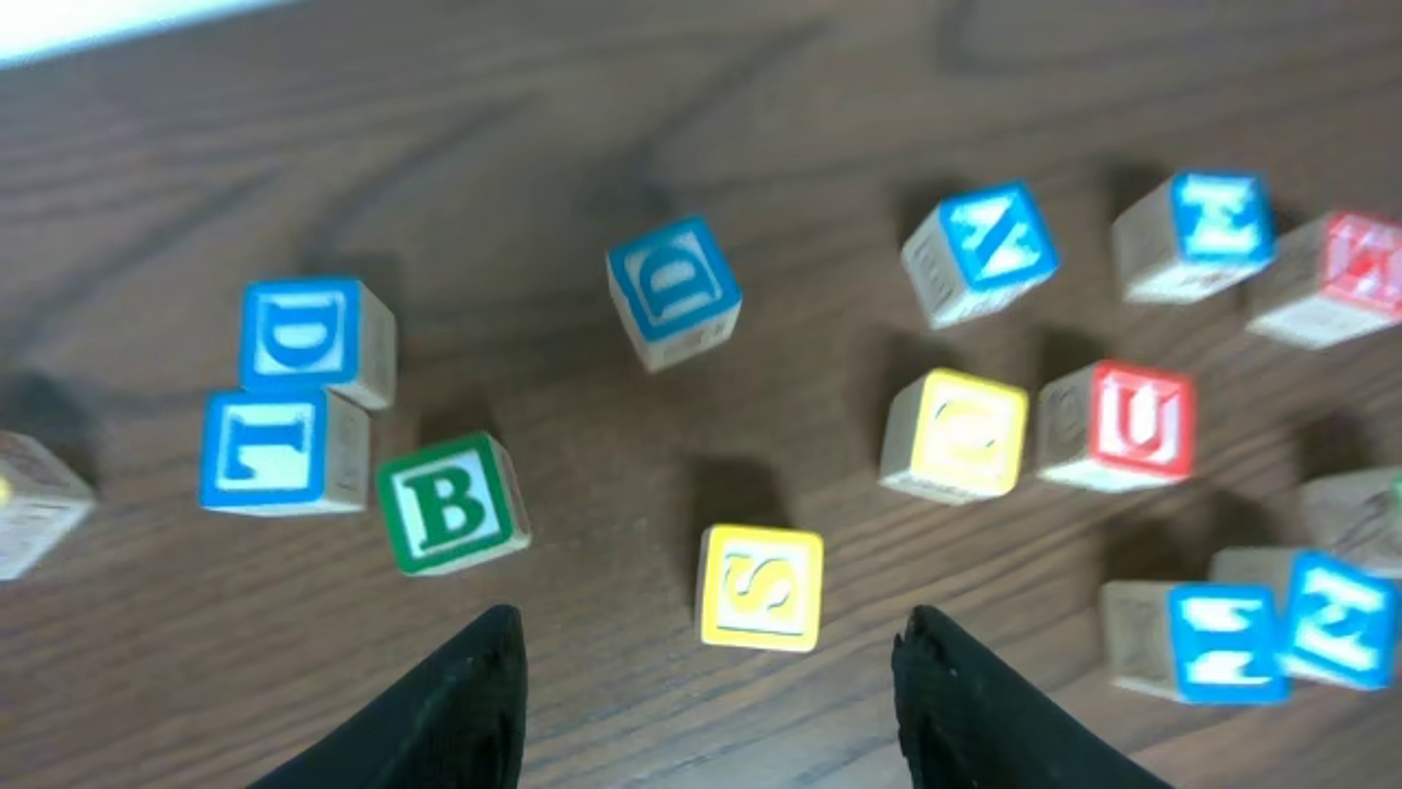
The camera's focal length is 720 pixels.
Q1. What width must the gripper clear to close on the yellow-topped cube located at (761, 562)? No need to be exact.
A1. 3cm.

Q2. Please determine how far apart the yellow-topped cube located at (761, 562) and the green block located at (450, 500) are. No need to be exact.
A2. 8cm.

